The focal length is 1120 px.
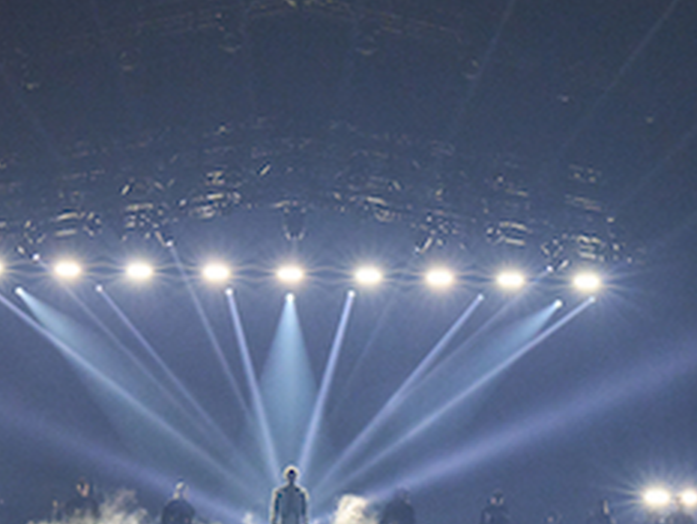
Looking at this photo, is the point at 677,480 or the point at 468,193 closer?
the point at 468,193

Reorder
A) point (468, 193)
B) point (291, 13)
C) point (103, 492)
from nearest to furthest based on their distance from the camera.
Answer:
point (291, 13)
point (468, 193)
point (103, 492)

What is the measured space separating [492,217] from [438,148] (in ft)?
5.76

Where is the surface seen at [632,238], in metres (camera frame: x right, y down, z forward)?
(4.94, -0.39, 19.75)

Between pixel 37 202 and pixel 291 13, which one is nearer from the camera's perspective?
pixel 291 13

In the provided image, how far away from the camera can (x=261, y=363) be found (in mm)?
24102

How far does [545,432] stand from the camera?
2365 cm

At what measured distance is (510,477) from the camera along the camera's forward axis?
77.6 feet

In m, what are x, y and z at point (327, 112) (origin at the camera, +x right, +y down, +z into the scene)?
(-0.33, -2.26, 17.39)

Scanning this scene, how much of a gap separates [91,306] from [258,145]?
7645 mm

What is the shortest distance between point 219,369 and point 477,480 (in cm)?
601

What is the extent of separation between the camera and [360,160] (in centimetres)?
1723

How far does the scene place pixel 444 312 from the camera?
2419 cm

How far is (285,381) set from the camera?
24.3 m

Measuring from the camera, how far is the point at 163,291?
23.5m

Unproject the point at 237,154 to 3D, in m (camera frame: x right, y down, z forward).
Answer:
(-1.70, -1.62, 17.26)

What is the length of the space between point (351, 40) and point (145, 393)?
1125 cm

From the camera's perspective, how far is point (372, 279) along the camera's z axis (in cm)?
2149

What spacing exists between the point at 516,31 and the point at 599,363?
10.3 m

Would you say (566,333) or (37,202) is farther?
(566,333)

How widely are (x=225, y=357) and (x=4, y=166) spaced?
7603 mm

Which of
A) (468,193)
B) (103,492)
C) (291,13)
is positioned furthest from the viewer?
(103,492)

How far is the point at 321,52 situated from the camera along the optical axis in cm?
1586
